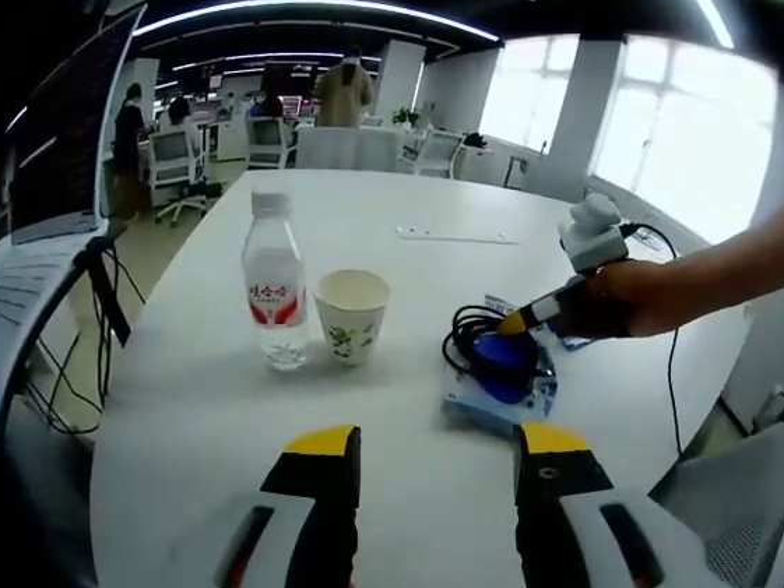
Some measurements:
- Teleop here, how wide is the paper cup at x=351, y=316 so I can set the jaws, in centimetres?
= 6.0
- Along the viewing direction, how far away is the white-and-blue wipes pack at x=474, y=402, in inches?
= 10.2
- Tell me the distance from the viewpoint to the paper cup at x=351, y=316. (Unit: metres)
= 0.246
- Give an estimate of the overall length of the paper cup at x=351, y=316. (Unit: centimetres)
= 8.9
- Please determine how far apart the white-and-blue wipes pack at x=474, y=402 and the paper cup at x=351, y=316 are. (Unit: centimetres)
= 13.6
